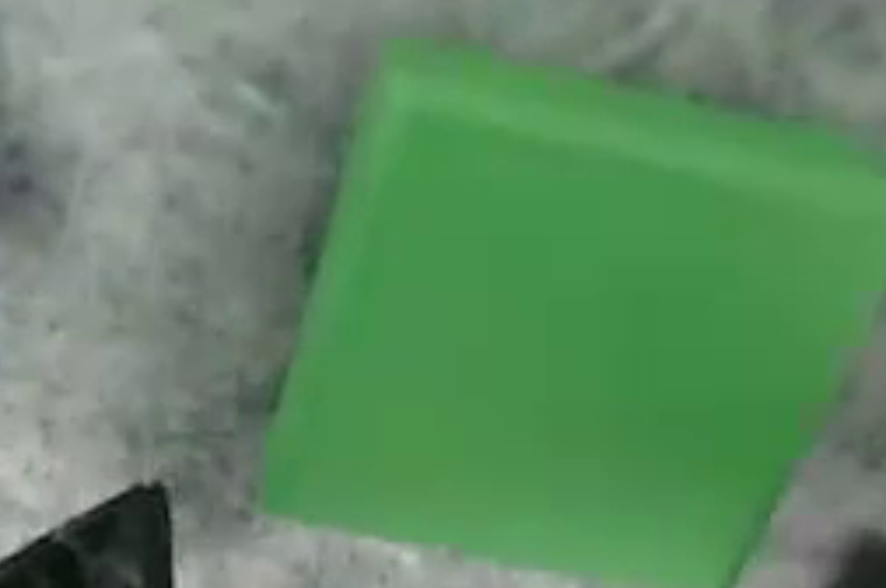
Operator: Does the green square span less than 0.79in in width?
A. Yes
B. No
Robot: B. No
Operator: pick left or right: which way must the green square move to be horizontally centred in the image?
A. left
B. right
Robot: A. left
